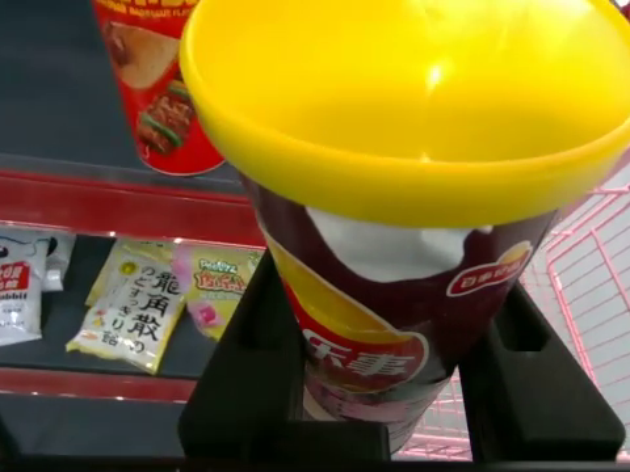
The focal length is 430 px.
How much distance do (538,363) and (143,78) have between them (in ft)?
0.754

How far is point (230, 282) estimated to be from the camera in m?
0.574

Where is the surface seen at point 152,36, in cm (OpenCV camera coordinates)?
(-7.8, -9.7, 21.4)

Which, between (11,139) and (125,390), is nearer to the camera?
(11,139)

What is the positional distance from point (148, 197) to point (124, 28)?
4.43 inches

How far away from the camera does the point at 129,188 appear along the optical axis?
0.294 meters

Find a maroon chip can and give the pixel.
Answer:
(414,144)

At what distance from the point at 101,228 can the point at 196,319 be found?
0.353 meters

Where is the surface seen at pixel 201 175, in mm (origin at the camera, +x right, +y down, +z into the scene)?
(-76, -41, 296)

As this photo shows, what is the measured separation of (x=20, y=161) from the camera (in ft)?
0.966

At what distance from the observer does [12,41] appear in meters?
0.379

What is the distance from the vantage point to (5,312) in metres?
0.646

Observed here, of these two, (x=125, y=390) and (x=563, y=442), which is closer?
(x=563, y=442)

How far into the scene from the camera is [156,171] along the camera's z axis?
0.978 feet

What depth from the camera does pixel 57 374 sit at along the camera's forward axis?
0.633 m

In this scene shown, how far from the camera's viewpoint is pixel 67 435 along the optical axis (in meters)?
0.958

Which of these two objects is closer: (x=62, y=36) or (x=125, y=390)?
(x=62, y=36)

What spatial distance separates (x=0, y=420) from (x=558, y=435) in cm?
119.8
